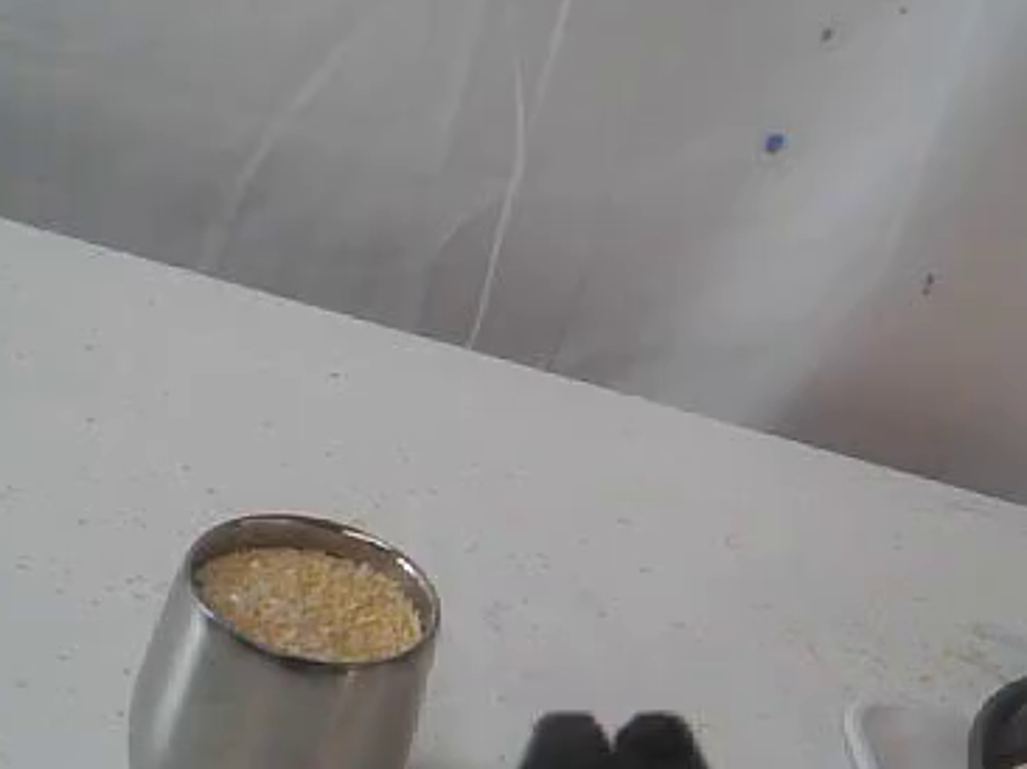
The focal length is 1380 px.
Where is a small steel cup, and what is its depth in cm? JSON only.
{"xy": [267, 759], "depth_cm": 32.9}
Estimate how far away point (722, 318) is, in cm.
81.7
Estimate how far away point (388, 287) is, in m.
0.809
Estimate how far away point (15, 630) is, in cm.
42.3
